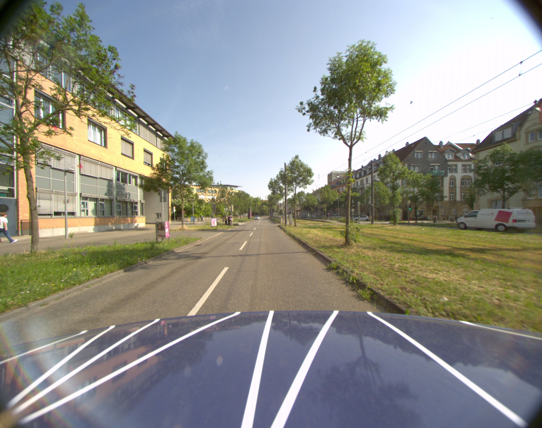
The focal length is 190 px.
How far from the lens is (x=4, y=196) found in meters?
11.3

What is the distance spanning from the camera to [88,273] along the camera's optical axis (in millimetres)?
5424

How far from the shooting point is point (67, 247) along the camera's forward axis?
32.6ft

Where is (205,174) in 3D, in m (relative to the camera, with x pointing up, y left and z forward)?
(4.49, 7.21, 20.46)

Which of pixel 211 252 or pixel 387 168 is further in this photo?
pixel 387 168

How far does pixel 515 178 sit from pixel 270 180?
90.2 feet

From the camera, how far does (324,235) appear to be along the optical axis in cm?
1302

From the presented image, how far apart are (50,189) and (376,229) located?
2709cm

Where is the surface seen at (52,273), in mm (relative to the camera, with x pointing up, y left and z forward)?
(-1628, 6278, 5435)

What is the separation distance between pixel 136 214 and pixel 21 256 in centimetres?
1724

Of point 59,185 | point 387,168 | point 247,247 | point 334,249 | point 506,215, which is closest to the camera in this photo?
point 334,249

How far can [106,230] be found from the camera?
1818 centimetres

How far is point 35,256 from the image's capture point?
717 centimetres

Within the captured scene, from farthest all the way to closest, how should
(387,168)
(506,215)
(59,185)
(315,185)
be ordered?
(315,185) → (387,168) → (506,215) → (59,185)

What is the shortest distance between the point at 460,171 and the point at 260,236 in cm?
5965

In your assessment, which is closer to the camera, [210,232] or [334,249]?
[334,249]

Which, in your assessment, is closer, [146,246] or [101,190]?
[146,246]

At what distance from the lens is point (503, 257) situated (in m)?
6.75

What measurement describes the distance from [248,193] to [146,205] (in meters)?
40.3

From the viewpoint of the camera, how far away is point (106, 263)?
19.8ft

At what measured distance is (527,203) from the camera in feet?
82.5

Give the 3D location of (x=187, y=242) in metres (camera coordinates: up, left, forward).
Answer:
(-1.47, 4.76, 10.66)

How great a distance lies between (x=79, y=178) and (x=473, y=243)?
27.3 meters
